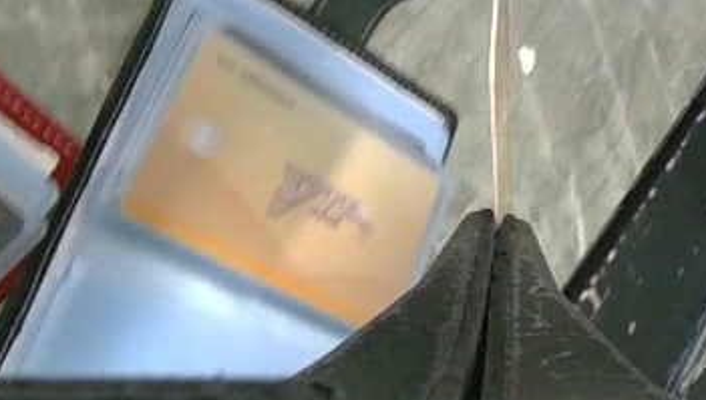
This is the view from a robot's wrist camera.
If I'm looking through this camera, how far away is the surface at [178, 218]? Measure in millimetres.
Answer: 229 millimetres, roughly.
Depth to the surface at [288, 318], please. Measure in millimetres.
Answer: Maybe 247 millimetres.
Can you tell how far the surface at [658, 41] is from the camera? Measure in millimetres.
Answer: Depth: 376 millimetres.
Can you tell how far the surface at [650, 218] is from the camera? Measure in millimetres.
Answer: It's about 353 millimetres away.
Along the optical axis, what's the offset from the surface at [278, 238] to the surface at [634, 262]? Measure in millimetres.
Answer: It's 100 millimetres deeper.
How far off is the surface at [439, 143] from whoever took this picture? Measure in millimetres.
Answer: It's 287 millimetres away.
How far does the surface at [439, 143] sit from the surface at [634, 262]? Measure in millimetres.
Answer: Straight line: 112 millimetres.
